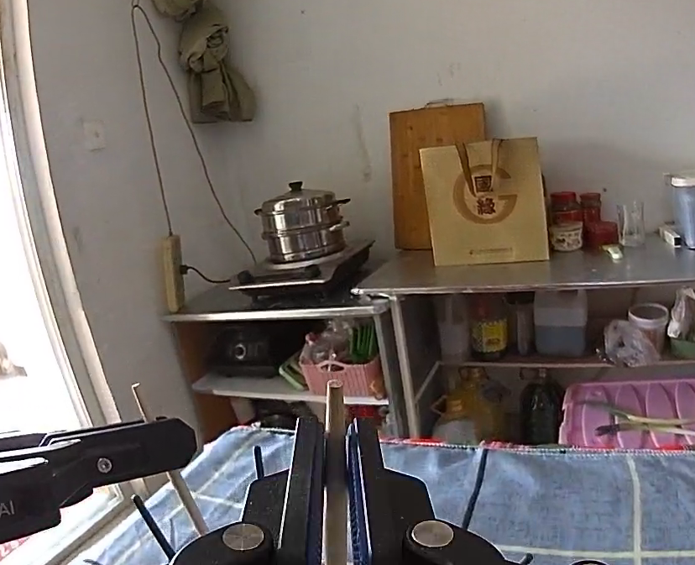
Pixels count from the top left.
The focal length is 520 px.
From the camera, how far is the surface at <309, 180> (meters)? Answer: approx. 1.764m
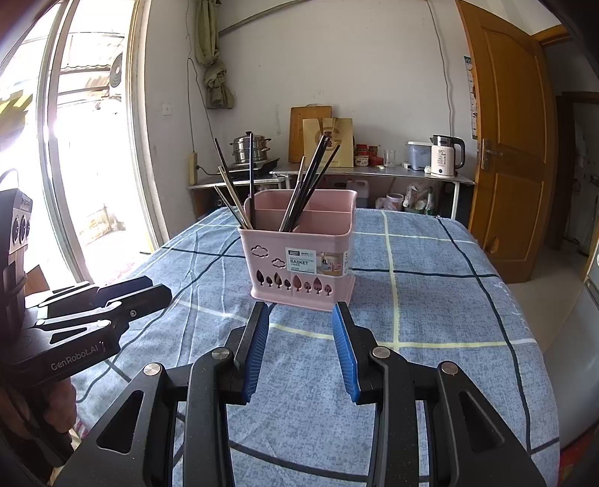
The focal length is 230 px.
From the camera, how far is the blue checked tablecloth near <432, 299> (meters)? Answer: approx. 0.284m
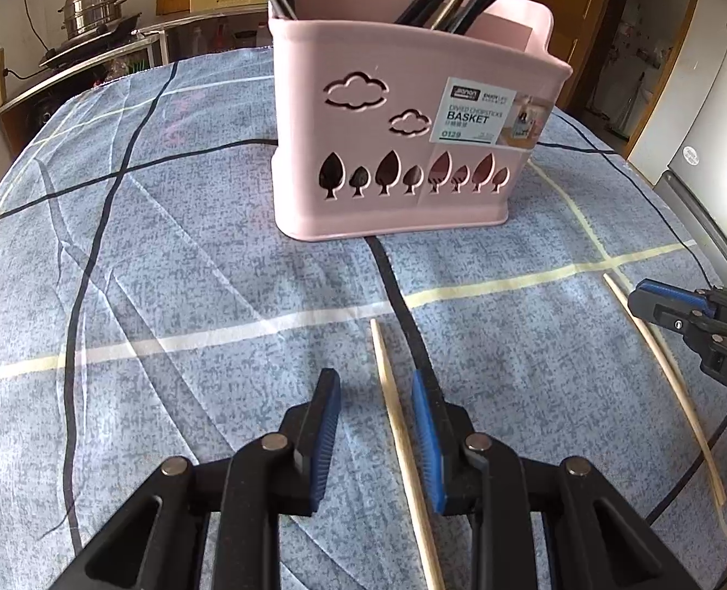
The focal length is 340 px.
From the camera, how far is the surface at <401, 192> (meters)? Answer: approx. 0.166m
